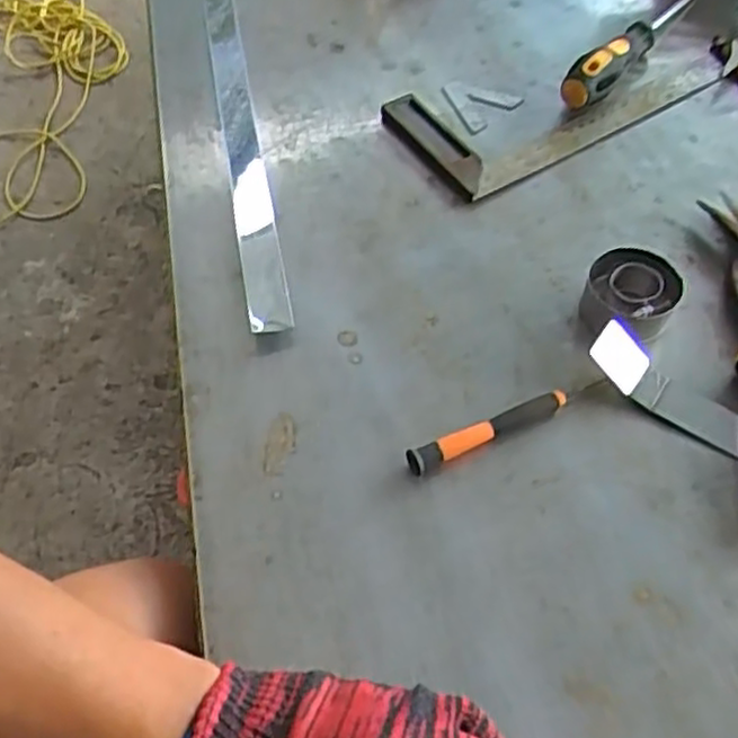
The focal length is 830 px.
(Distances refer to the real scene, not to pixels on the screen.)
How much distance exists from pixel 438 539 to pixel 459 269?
0.613 feet

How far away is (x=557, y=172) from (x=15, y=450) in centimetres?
104.2

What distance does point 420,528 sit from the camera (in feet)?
1.428

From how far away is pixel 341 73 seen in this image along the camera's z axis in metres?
0.659

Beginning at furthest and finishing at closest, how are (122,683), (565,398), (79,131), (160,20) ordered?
(79,131), (160,20), (565,398), (122,683)

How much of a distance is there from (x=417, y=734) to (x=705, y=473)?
0.746 ft

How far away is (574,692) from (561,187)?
34.1 cm

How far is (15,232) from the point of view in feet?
5.163

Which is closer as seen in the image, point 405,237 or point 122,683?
point 122,683

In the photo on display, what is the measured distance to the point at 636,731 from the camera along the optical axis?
0.374 meters

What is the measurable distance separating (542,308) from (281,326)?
0.162 metres

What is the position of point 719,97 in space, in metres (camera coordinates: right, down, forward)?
(0.267, -0.207, 0.633)

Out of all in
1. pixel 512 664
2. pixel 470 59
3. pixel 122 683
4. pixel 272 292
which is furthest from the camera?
pixel 470 59

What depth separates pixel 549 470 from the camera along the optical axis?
0.452 meters

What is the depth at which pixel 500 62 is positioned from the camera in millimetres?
665

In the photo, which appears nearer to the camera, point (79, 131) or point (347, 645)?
point (347, 645)

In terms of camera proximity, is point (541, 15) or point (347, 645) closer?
point (347, 645)

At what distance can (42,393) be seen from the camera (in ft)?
4.547

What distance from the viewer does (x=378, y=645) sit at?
40.6 centimetres

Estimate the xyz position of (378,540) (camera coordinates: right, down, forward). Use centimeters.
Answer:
(0.5, 9.0, 43.4)

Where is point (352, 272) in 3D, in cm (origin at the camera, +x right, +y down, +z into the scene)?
(-1.1, -6.2, 53.0)

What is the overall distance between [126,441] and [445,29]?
0.877 metres

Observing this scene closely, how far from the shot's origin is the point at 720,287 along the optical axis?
20.60 inches
